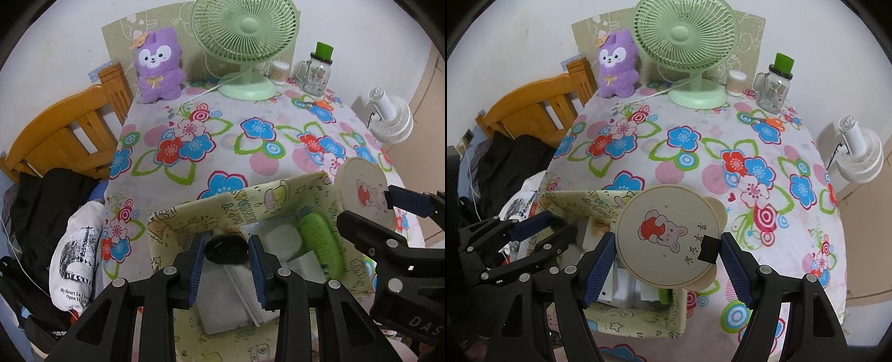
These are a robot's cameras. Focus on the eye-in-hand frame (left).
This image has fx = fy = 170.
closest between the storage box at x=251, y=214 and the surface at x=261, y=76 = storage box at x=251, y=214
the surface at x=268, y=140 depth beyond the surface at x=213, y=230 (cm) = 13.6
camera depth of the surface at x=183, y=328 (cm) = 10.6
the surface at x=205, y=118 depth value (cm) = 37.4
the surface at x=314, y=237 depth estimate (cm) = 17.6
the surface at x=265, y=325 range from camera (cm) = 13.4
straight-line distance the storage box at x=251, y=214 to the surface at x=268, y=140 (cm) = 19.3
